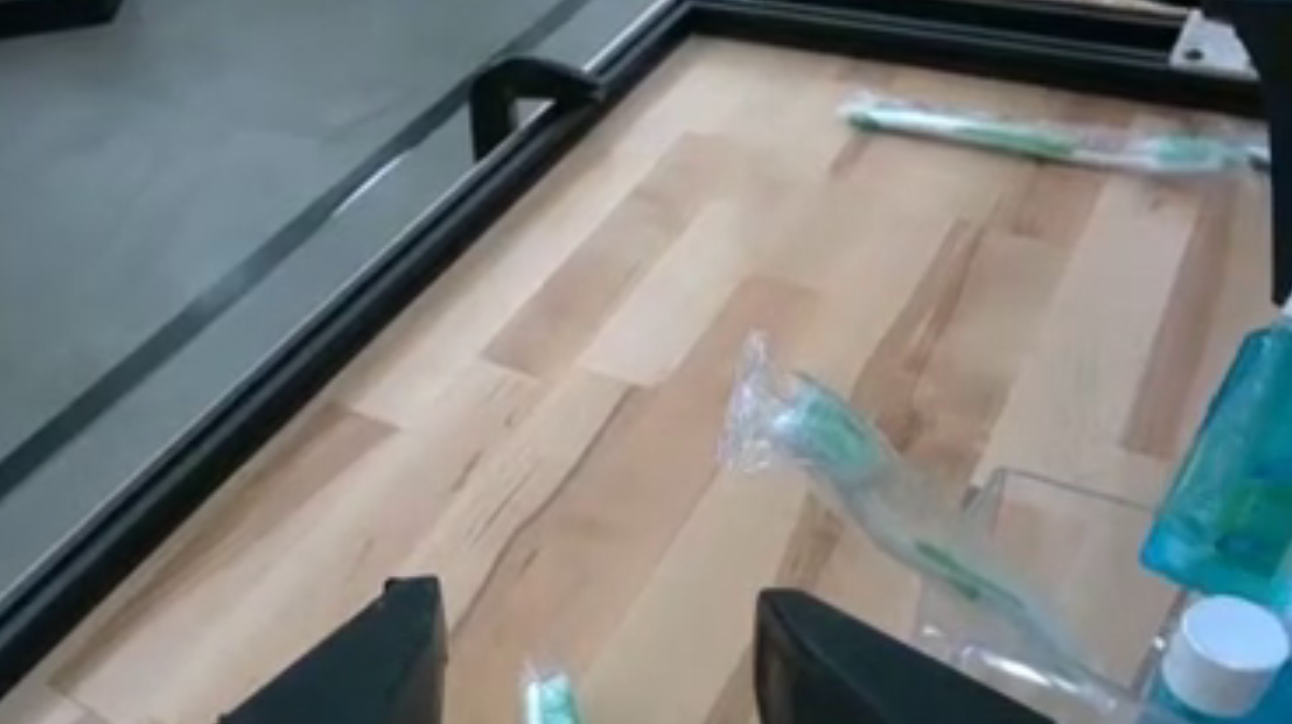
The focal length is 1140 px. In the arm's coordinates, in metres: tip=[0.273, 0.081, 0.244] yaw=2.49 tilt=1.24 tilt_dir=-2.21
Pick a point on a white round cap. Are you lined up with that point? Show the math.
White round cap: at (1230, 638)
Spot straight below the gripper: below the picture
Gap right in the picture ≈ 0.154 m
Gap up in the picture ≈ 0.101 m
Picture right, in the arm's axes = (cos(yaw), sin(yaw)) = (cos(2.49), sin(2.49)) = (-0.795, 0.606)
Picture up, in the arm's axes = (-sin(yaw), cos(yaw)) = (-0.606, -0.795)
Move = gap right × picture right + gap up × picture up = 0.154 × (-0.795, 0.606) + 0.101 × (-0.606, -0.795) = (-0.184, 0.013) m
Goal = tip + move = (0.273, 0.081) + (-0.184, 0.013) = (0.089, 0.094) m
Distance to move = √((-0.184)² + 0.013²) = 0.184 m
Lined up (within 0.02 m)? 0.184 ≥ 0.02, so no
